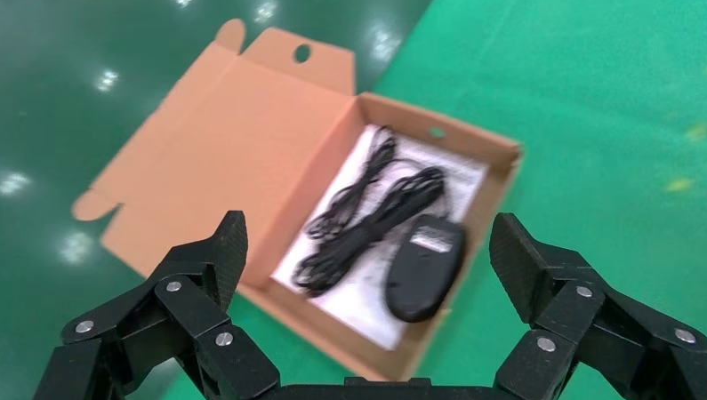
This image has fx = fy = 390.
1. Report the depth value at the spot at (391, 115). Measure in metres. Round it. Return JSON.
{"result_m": 0.40}
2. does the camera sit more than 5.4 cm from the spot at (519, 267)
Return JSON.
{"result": true}
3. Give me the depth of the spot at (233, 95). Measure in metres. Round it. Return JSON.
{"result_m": 0.50}
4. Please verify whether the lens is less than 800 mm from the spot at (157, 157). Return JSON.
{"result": true}
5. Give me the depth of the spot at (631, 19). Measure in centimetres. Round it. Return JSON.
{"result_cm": 43}
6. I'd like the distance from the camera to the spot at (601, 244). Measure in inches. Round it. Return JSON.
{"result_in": 13}
